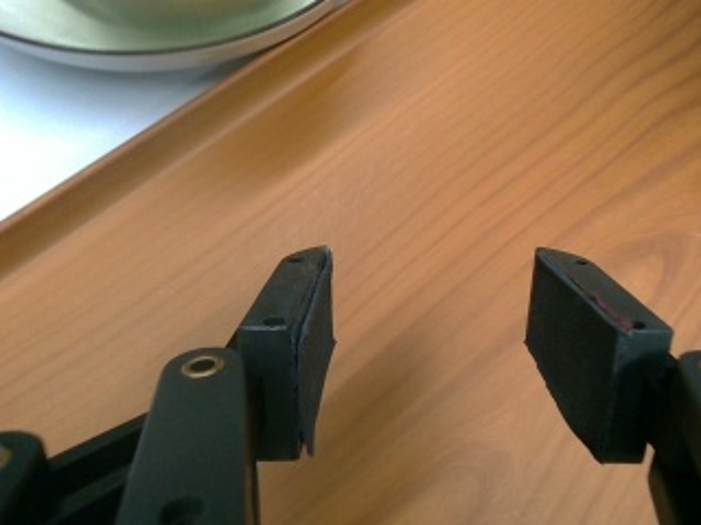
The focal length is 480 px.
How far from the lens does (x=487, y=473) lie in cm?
13.4

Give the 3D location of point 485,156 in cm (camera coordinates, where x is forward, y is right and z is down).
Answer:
(17.0, 4.9, -3.9)

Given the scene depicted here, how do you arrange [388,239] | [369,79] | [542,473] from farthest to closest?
1. [369,79]
2. [388,239]
3. [542,473]

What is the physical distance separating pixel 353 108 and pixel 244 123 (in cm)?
3.9

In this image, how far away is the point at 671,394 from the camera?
2.64 inches

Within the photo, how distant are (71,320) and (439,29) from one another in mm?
167

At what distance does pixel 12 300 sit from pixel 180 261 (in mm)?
48

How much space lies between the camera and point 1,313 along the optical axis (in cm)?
14.5

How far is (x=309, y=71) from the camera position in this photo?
177mm

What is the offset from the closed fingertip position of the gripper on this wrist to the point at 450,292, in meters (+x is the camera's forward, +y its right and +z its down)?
(0.039, 0.014, 0.002)

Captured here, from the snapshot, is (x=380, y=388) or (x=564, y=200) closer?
(x=380, y=388)

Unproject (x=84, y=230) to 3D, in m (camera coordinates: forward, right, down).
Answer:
(0.154, -0.083, -0.010)

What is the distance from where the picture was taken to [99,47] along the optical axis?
154 millimetres

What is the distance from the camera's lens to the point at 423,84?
179 mm

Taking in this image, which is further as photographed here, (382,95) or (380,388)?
(382,95)

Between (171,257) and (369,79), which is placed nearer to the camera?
(171,257)

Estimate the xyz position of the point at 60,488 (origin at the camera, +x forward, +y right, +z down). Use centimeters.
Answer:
(6.4, -3.7, 2.9)

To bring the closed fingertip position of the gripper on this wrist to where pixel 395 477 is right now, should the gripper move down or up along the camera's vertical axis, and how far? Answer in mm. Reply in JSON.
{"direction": "down", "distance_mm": 53}

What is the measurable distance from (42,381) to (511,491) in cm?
13.6

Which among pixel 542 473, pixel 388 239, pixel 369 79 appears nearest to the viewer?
pixel 542 473

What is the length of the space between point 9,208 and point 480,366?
15.7cm

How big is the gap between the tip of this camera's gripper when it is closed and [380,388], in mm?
42

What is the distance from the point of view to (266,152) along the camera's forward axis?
0.546 feet

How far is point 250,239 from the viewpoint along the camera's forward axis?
15.6 centimetres

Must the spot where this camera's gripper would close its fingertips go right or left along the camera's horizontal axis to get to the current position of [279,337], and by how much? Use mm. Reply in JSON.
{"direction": "left", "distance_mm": 29}

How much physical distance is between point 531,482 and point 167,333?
11.5cm

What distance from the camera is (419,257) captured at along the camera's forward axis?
0.156 meters
